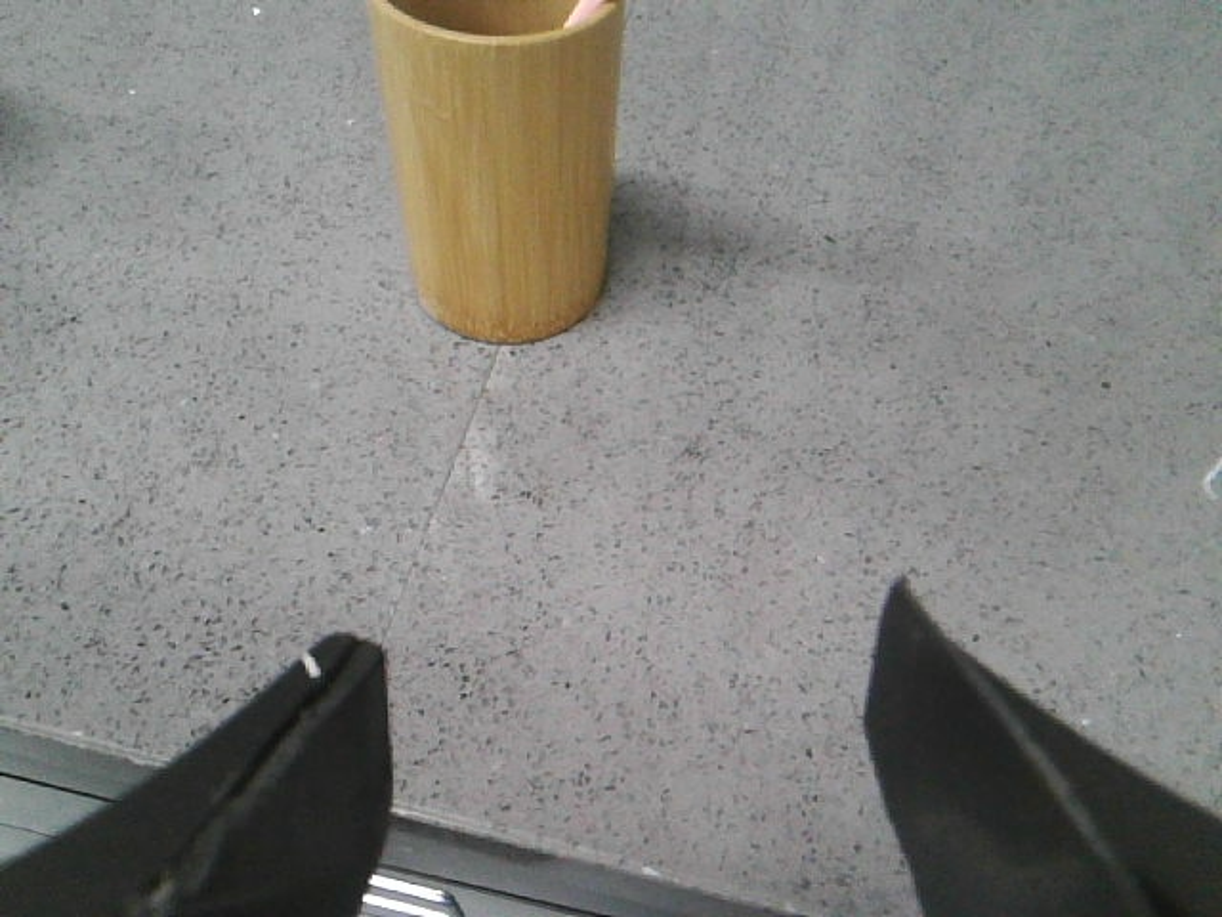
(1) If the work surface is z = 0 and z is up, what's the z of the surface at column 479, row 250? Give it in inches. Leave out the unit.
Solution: 2.0
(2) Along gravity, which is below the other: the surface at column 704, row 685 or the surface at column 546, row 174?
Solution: surface at column 704, row 685
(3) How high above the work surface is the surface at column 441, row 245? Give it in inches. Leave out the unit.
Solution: 1.8
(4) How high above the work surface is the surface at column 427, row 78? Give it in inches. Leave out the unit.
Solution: 4.5
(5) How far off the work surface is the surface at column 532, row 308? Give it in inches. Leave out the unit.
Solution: 0.8
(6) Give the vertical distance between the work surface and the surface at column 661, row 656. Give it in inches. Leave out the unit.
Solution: 0.0
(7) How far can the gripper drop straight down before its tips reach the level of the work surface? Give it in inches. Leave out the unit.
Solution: 6.7
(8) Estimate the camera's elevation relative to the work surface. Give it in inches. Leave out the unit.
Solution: 11.2
